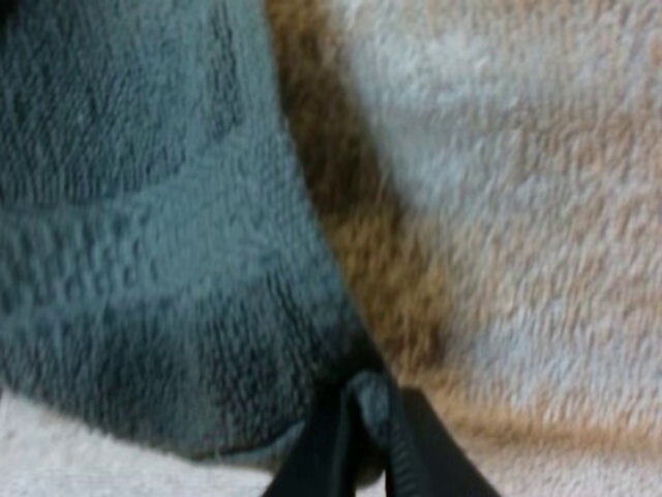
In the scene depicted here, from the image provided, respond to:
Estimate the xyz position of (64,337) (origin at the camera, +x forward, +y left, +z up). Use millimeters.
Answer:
(144, 62, -18)

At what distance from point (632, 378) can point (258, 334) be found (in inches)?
3.70

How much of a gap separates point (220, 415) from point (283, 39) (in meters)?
0.084

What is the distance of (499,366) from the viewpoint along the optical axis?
147 millimetres

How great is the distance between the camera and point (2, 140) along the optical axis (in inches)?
5.61

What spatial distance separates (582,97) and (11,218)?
0.433 feet

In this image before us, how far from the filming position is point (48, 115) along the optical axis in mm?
142

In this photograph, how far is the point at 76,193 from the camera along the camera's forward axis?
0.473ft

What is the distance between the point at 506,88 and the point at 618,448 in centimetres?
9.6

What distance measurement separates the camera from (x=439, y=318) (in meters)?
0.146

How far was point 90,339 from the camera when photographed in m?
0.144

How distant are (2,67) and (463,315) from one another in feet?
0.384

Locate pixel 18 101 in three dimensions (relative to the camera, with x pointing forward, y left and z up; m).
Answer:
(0.141, 0.071, 0.035)

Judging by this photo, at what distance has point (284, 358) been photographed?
0.438 feet

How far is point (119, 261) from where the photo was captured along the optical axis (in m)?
0.144

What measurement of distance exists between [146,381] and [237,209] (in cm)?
4.5

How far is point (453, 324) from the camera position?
14.6 cm

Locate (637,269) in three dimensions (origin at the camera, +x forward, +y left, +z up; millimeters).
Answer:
(153, -72, -3)
